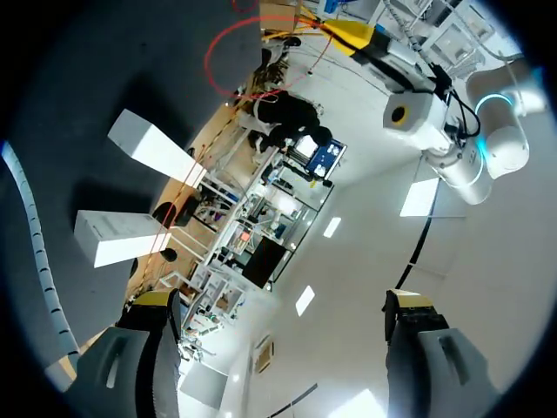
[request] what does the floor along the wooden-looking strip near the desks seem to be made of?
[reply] it looks like wood or a wood-style laminate.
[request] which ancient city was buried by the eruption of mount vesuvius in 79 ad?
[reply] pompeii was buried by the eruption of mount vesuvius in 79 ad.
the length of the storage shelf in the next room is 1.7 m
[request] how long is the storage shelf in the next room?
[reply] 1.7 m
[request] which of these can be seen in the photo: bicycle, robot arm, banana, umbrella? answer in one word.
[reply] arm
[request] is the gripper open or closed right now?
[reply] the gripper is open, with its two fingers spread well apart.
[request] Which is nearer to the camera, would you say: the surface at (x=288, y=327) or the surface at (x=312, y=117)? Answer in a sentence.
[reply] The nearer one is the surface at (x=312, y=117).
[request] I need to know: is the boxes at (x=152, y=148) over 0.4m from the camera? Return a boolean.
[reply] false
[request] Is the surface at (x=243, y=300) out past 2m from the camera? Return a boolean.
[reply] true
